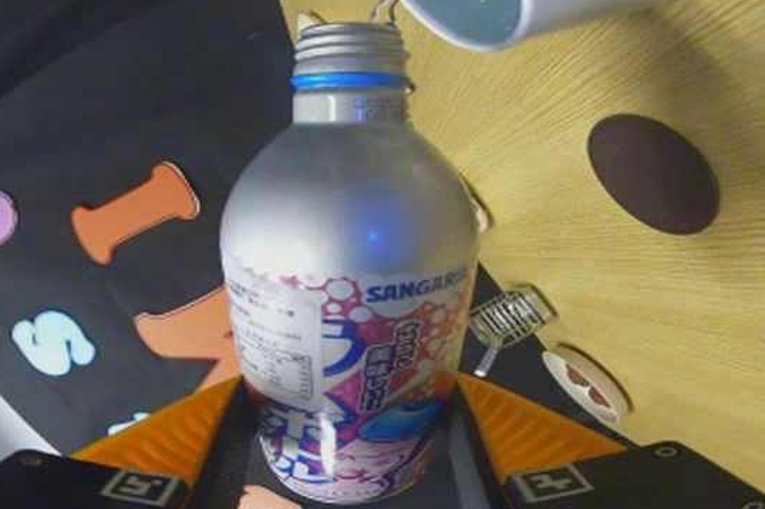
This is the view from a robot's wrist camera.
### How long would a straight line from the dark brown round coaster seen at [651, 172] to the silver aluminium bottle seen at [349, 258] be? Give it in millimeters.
Roughly 178mm

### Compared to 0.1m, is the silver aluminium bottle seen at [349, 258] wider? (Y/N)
N

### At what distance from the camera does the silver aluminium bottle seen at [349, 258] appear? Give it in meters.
Roughly 0.091m

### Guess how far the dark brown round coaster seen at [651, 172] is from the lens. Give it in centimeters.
Roughly 18.3cm

